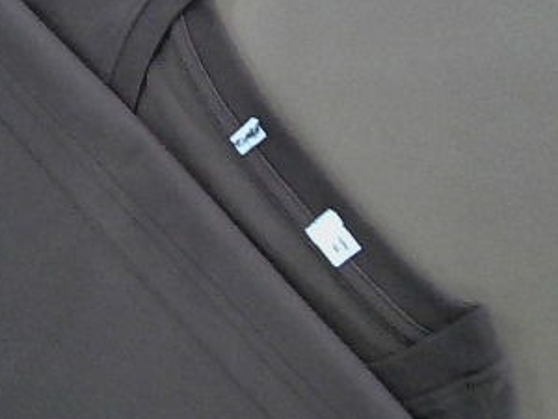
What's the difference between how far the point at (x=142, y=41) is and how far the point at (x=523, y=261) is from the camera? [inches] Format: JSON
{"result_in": 2.0}
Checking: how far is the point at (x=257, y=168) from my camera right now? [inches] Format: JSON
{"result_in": 13.3}
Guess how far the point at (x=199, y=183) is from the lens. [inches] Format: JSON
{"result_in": 13.6}
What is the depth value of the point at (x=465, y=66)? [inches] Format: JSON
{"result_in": 12.4}
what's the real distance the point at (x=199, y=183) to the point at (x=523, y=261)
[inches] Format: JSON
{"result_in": 5.0}
